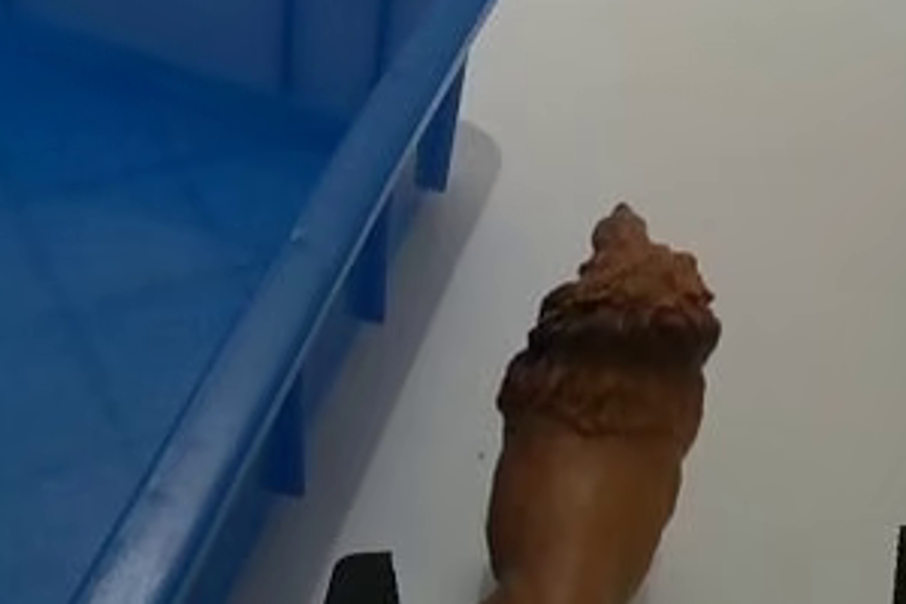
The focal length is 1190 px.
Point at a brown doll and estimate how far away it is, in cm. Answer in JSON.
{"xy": [587, 451], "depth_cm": 18.8}
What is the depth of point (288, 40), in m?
0.291
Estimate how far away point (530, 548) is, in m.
0.179
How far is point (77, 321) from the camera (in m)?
0.244
